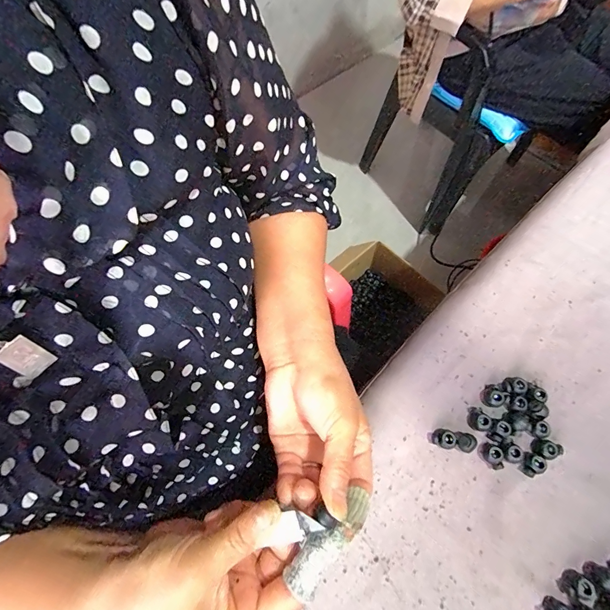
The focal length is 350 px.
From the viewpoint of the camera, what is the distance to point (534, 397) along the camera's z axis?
311mm

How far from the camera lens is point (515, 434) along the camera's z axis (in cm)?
30.3

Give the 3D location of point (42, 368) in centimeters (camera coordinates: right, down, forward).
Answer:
(-13.7, 3.3, 18.4)

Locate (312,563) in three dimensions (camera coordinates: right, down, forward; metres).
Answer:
(0.004, 0.156, 0.212)

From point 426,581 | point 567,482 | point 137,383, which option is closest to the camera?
point 137,383

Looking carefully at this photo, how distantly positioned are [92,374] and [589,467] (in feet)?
1.270

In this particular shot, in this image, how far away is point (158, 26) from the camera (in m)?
0.160

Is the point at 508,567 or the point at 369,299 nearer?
the point at 508,567

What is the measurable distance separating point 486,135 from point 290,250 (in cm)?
71.9

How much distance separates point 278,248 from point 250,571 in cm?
23.6

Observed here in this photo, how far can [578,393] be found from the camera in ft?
1.063

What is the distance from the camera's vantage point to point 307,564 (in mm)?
213

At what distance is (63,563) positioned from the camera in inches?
9.03

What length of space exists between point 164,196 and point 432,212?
38.27 inches

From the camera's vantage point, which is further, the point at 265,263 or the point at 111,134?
the point at 265,263

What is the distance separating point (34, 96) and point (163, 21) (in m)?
0.069

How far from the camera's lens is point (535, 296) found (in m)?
0.364

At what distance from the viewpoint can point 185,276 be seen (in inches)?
8.43

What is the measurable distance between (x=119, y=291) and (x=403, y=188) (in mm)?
1374

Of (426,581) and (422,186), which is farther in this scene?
(422,186)

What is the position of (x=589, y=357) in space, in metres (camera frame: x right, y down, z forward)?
(0.273, 0.050, 0.338)

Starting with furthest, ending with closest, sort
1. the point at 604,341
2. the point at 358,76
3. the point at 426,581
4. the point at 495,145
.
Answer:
the point at 358,76, the point at 495,145, the point at 604,341, the point at 426,581

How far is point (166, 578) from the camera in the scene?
201 mm
